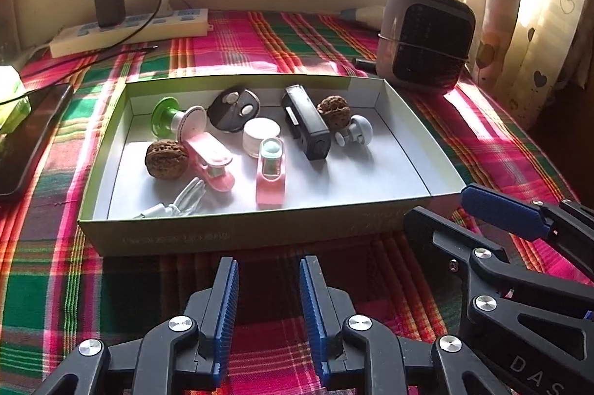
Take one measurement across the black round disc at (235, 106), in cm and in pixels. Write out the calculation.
True span: about 4.2 cm
Opposite edges: (214, 127), (252, 91)
Span in the image = sqrt((252 - 214)^2 + (127 - 91)^2) = 52 px
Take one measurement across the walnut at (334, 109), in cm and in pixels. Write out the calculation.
True span: about 2.8 cm
Opposite edges: (327, 97), (345, 127)
Span in the image = sqrt((345 - 327)^2 + (127 - 97)^2) = 35 px
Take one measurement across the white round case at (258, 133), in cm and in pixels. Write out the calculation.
True span: about 3.1 cm
Opposite edges: (243, 149), (271, 120)
Span in the image = sqrt((271 - 243)^2 + (149 - 120)^2) = 40 px
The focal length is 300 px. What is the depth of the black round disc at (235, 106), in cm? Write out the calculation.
Depth = focal length * true span / span in the image = 300 * 4.2 / 52 = 24.2 cm
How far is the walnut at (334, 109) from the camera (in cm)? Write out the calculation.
Depth = focal length * true span / span in the image = 300 * 2.8 / 35 = 24.0 cm
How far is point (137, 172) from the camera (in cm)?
20.0
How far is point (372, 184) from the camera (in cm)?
21.4
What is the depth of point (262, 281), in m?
0.161
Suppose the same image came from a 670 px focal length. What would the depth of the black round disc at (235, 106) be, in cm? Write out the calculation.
Depth = focal length * true span / span in the image = 670 * 4.2 / 52 = 54.1 cm
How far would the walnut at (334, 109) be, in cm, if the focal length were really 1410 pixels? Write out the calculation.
Depth = focal length * true span / span in the image = 1410 * 2.8 / 35 = 112.8 cm
